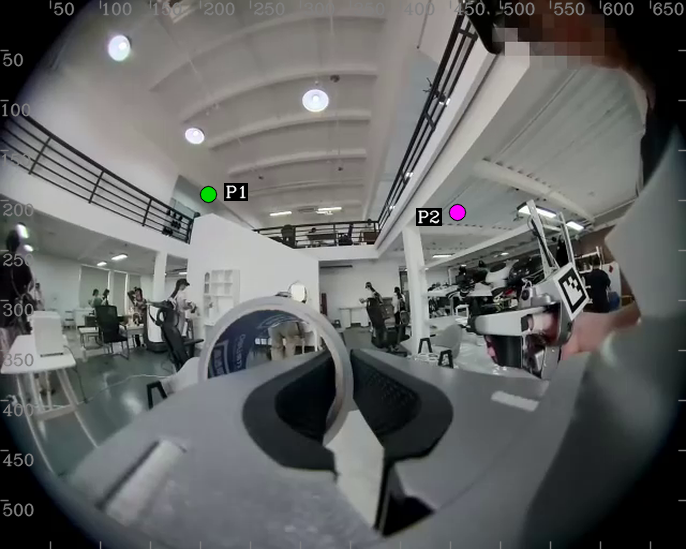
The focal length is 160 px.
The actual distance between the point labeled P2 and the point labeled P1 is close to 7.88m.
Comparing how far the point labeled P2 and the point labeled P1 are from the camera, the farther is the point labeled P1.
